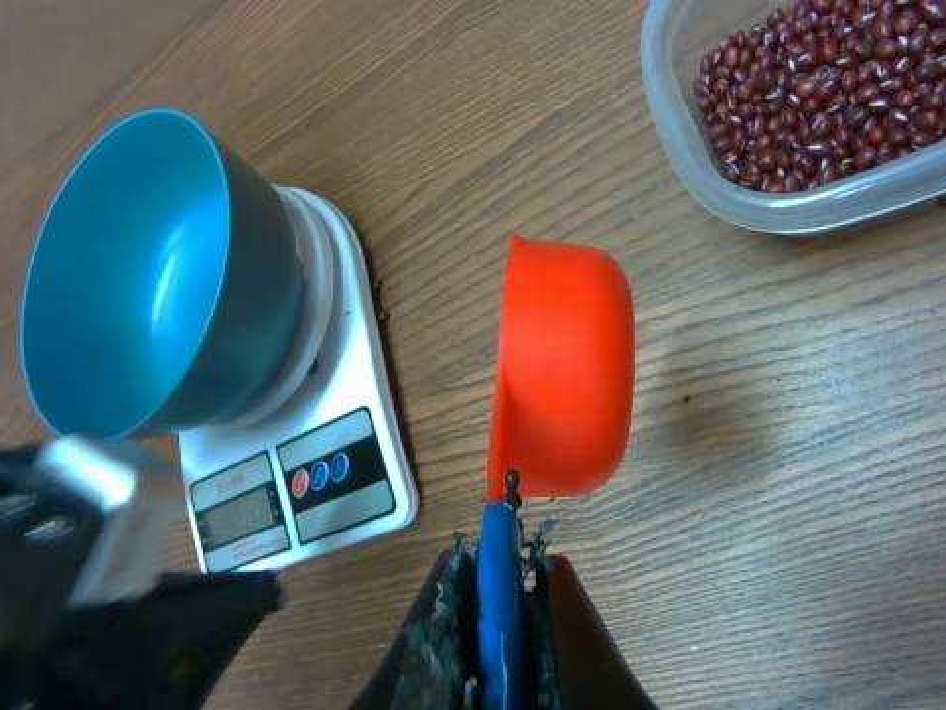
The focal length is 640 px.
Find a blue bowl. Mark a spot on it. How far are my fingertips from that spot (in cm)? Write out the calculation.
Where the fingertips would meet: at (523, 587), depth ≈ 9.5 cm
Blue bowl: at (164, 277), depth ≈ 38.2 cm
Ahead = object depth − fingertip depth = 38.2 − 9.5 = 28.7 cm
Right of the fingertips ≈ -21.6 cm
Down from the fingertips ≈ -8.0 cm
Straight-line distance = √(ahead² + right² + down²) = √(28.7² + (-21.6)² + (-8.0)²) = 36.8 cm
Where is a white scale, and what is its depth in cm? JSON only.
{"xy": [300, 486], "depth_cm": 34.1}
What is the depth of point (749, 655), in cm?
24.5
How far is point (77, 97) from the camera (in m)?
0.553
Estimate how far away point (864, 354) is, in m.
0.246
